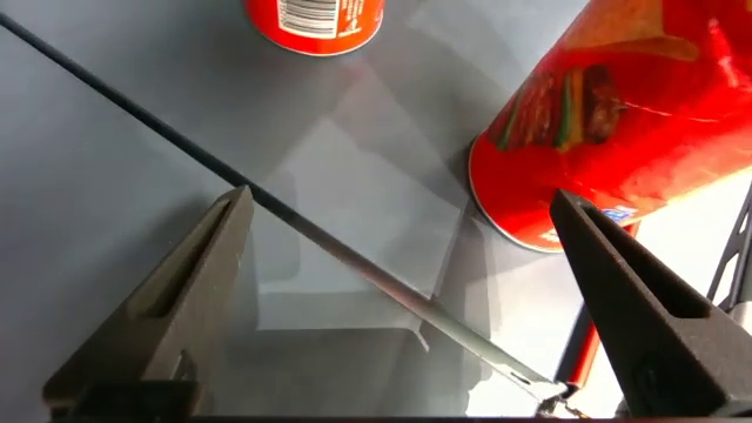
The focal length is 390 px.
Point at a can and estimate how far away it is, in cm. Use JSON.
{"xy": [317, 27], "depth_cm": 16.8}
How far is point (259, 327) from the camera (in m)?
0.140
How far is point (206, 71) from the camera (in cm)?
17.6
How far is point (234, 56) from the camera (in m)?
0.181
